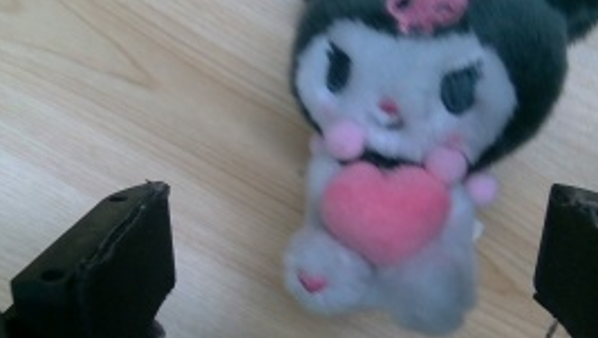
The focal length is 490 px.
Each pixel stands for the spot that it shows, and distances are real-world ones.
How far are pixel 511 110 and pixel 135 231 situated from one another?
8.7 centimetres

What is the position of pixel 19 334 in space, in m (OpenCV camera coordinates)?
(-0.038, 0.023, 0.066)

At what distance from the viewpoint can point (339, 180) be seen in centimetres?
11.9

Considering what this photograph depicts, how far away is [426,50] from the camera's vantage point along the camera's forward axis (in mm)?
115

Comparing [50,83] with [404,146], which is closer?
[404,146]

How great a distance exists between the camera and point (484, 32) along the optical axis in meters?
0.111

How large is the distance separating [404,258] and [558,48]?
6.1 cm

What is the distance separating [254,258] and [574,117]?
12.0cm

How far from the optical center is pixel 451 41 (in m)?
0.113

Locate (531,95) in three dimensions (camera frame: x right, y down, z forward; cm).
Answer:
(5.5, -1.7, 11.3)

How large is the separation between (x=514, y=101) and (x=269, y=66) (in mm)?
80

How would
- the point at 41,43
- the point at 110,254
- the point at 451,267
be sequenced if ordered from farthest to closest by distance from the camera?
1. the point at 41,43
2. the point at 451,267
3. the point at 110,254

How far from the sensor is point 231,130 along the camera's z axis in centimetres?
16.3

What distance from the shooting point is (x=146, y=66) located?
162 mm

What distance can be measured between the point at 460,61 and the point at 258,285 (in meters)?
0.096

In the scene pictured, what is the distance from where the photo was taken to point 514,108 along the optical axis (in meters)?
0.114

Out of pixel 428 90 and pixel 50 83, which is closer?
pixel 428 90

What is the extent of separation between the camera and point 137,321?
0.083 m

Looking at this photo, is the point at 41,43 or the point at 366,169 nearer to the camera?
the point at 366,169

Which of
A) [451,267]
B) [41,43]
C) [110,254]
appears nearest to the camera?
[110,254]

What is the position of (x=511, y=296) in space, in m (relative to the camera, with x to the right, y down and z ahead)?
(0.074, 0.045, 0.165)

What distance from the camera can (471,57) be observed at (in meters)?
0.112

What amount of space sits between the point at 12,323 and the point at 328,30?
91 millimetres
